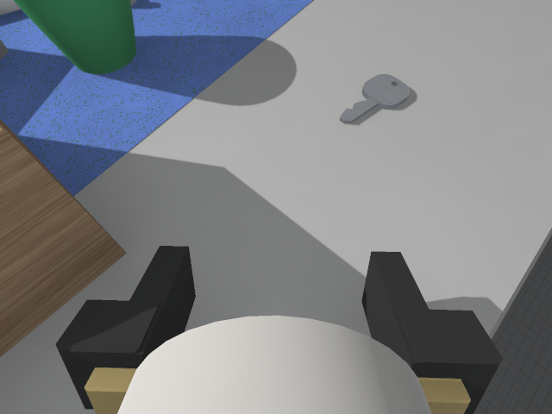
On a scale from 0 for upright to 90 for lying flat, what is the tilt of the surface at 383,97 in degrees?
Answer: 90
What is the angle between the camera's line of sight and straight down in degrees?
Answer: 31
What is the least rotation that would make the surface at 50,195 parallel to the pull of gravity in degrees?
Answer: 0
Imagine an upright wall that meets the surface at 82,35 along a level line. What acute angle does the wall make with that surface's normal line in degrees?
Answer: 77
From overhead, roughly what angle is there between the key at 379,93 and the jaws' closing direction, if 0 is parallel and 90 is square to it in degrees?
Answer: 41
